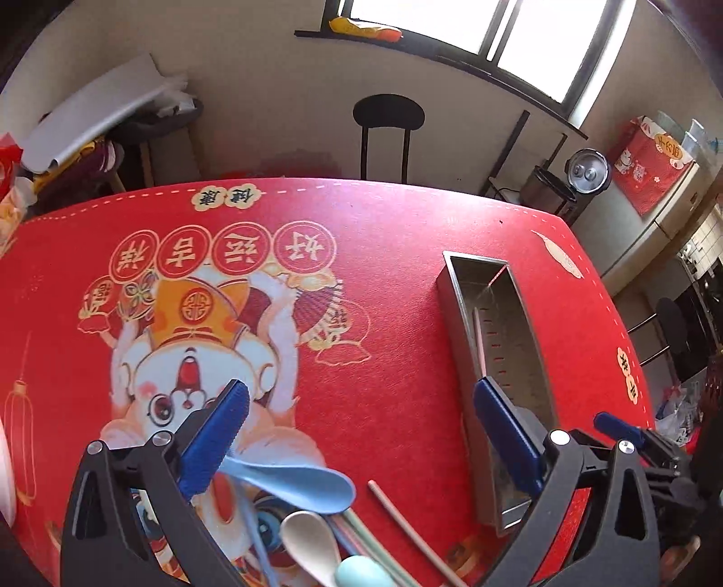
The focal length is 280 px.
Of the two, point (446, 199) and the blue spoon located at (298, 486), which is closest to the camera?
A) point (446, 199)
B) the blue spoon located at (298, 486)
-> B)
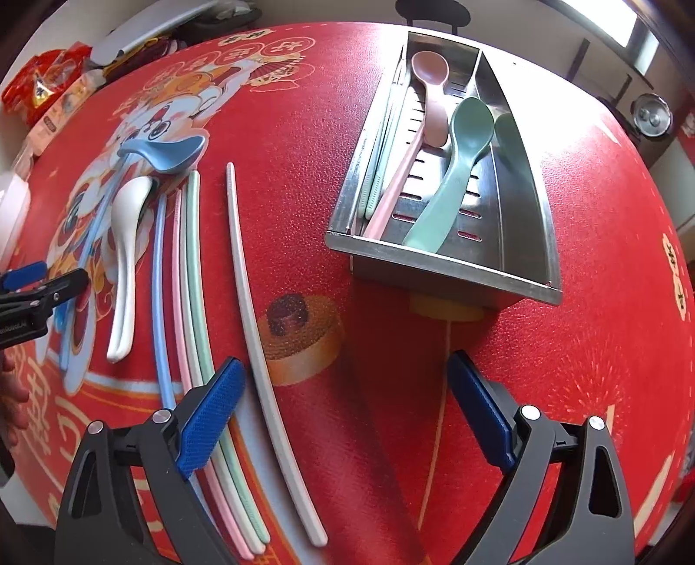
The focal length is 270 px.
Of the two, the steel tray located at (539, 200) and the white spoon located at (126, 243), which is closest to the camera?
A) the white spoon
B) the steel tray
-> B)
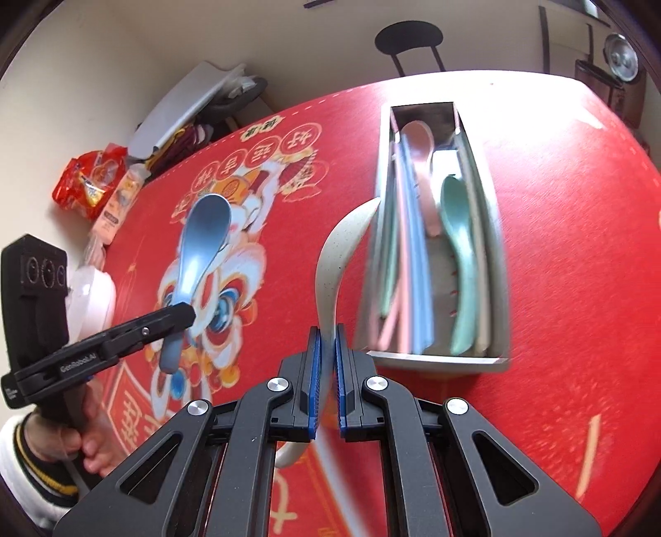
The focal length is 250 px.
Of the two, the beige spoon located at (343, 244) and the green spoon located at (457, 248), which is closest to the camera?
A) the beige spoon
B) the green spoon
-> A)
